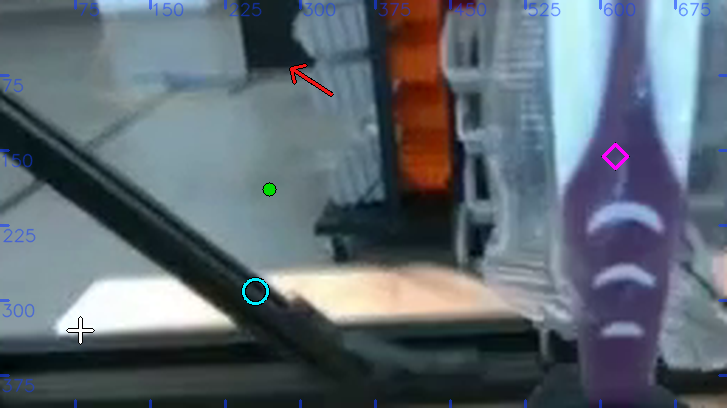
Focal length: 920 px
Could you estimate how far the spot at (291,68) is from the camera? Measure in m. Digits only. 4.6
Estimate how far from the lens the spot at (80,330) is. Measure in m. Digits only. 0.6
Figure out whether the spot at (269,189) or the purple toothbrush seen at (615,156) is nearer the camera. purple toothbrush seen at (615,156)
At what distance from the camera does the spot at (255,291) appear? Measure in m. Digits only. 0.5
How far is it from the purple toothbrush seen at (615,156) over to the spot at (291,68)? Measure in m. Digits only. 4.6
